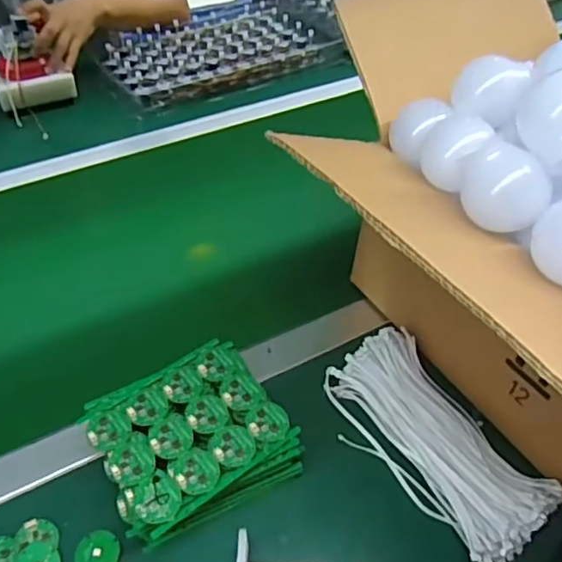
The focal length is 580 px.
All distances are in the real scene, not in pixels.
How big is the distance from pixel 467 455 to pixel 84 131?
0.753m

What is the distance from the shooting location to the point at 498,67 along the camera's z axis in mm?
510

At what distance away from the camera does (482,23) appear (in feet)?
2.004

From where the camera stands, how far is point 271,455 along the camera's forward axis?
460 mm

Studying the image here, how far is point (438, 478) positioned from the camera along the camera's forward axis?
0.493 m

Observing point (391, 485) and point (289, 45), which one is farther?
point (289, 45)

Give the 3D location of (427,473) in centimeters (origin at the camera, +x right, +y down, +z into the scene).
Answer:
(12.4, 16.4, 50.2)

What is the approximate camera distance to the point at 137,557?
0.451 meters

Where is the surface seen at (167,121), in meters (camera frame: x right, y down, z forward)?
(-0.183, -0.257, 0.925)

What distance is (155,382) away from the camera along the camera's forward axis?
0.488 metres

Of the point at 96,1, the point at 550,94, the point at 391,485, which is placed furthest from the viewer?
the point at 96,1

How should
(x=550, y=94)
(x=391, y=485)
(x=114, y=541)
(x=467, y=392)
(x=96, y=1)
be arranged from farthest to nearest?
(x=96, y=1) → (x=467, y=392) → (x=391, y=485) → (x=114, y=541) → (x=550, y=94)

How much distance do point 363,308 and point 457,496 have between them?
23.8 cm

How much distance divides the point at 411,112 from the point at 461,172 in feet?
0.374

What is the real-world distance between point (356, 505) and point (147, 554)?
0.180 m

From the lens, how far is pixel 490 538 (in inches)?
17.89

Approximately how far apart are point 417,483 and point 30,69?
0.813m

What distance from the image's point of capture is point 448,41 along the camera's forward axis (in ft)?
1.957

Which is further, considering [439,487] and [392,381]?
[392,381]

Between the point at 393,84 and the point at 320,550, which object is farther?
the point at 393,84

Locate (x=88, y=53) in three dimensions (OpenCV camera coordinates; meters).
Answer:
(-0.336, -0.395, 0.989)

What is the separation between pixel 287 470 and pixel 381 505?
86 millimetres

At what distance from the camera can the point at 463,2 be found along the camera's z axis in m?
0.609
